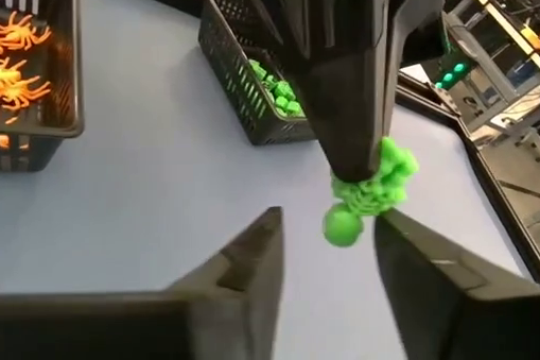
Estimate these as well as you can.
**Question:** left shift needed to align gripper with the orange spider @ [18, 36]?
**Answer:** Yes.

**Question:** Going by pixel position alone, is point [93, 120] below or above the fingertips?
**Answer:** Above.

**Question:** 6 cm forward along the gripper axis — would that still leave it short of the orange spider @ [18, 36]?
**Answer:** Yes.

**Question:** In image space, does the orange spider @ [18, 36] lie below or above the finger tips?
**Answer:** Above.

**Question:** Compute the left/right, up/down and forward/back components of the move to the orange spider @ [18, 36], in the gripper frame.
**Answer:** Left by 18.7 cm; up by 5.6 cm; forward by 13.9 cm.

